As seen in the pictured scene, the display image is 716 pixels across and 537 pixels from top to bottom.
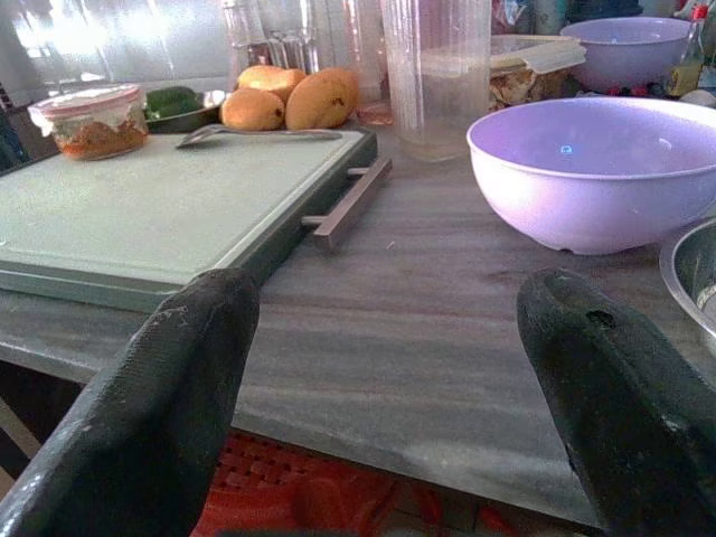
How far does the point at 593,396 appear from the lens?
2.75 inches

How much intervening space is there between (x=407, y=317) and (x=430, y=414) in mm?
62

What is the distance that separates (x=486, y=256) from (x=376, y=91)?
1.133 feet

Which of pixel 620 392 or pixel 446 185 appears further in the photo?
pixel 446 185

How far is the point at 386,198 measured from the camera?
1.182 feet

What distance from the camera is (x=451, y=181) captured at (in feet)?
1.213

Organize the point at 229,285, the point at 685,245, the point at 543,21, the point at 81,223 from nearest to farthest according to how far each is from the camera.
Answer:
the point at 229,285, the point at 685,245, the point at 81,223, the point at 543,21

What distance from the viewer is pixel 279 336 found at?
0.783 feet

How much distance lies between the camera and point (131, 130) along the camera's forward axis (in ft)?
1.641

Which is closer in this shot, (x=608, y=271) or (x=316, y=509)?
(x=608, y=271)

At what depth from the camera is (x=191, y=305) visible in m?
0.074

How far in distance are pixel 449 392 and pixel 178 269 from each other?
17.0cm

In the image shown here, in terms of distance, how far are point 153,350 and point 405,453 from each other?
13.3 centimetres

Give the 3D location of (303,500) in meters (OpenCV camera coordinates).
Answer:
(-0.057, 0.224, 0.446)

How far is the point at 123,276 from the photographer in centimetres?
26.9

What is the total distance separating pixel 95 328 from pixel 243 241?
9.8cm

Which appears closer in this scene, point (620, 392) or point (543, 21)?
point (620, 392)

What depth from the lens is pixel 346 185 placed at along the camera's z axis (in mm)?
381

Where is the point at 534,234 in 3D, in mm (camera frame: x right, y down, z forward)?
(92, -19, 243)

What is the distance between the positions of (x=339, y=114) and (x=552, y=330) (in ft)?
1.608

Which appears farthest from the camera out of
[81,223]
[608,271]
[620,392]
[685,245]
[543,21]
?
[543,21]

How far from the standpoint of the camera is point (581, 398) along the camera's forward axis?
74 millimetres

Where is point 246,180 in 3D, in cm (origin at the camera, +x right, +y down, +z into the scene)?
(-9.5, -7.4, 37.9)
